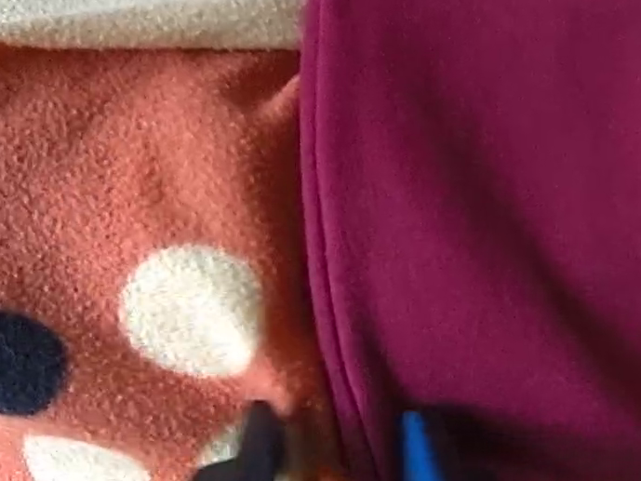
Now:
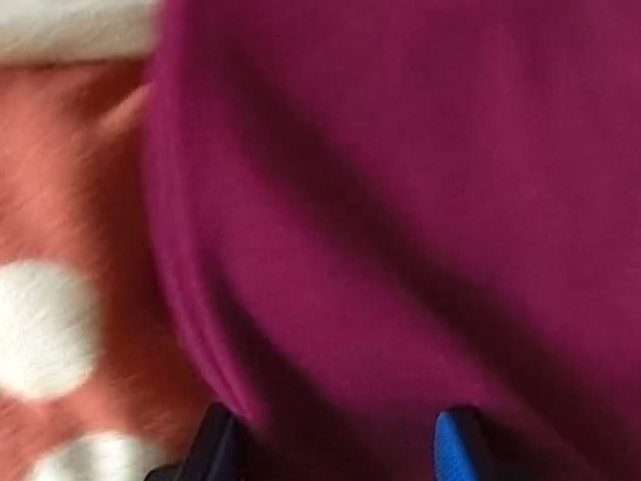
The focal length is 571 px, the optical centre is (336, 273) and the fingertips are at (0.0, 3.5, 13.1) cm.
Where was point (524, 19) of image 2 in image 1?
out of view
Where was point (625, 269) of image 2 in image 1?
out of view
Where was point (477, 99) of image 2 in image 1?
[619, 101]
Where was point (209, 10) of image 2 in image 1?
[356, 5]
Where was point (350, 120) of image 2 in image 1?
[499, 118]
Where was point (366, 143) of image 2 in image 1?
[515, 141]
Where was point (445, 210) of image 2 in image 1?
[593, 208]
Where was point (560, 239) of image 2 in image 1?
out of view
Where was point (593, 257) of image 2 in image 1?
out of view
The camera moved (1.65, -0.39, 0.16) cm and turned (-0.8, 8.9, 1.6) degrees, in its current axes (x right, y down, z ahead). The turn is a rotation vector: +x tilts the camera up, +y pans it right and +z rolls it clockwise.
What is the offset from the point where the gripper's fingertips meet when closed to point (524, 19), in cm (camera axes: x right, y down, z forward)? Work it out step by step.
Same point in image 1: out of view, so can't triangulate
Depth by eye ≈ 17.0 cm
Right of the camera ≈ 6.3 cm
Down from the camera ≈ -8.5 cm
From the fingertips = (right, down, depth) - fingertips = (6.3, -8.5, 17.0) - (0.0, 3.5, 13.1) = (6.3, -12.0, 3.9) cm
Is that point where the fingertips would close? no
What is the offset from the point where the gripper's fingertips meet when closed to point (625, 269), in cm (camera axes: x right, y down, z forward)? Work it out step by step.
Same point in image 1: out of view, so can't triangulate
Depth by eye ≈ 14.9 cm
Right of the camera ≈ 8.3 cm
Down from the camera ≈ -0.1 cm
From the fingertips = (right, down, depth) - fingertips = (8.3, -0.1, 14.9) - (0.0, 3.5, 13.1) = (8.3, -3.6, 1.8) cm
Is that point where the fingertips would close? no
